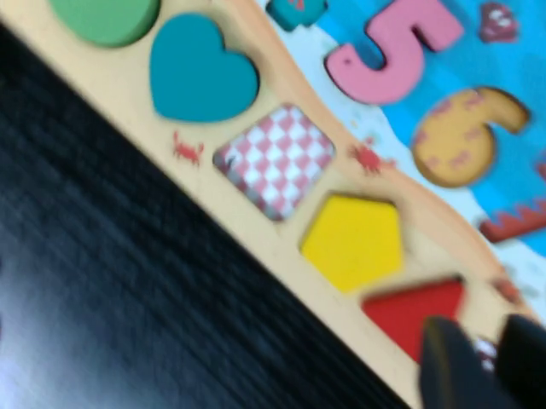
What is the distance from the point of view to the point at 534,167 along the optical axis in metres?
0.18

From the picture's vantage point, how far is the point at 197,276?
19.3cm

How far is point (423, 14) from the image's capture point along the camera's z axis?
172 mm

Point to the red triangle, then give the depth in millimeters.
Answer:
(410,311), 192 millimeters

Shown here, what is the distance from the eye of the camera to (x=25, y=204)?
188 mm

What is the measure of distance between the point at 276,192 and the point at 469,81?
0.252 ft

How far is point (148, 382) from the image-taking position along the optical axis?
19.8 cm

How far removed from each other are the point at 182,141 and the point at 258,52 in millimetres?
41

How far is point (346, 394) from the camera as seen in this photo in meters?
0.20

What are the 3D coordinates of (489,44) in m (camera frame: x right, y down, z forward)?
(0.076, -0.057, 0.177)

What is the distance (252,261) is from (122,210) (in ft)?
0.17

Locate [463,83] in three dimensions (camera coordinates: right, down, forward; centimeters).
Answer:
(6.8, -4.4, 18.0)

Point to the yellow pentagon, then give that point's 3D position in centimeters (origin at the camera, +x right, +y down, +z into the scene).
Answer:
(354, 243), at (3.2, 1.2, 18.7)

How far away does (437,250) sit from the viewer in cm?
19.0

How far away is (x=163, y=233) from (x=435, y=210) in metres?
0.10

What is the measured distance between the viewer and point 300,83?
17.9 cm

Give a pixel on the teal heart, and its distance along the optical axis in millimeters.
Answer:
[200,72], 175 millimeters
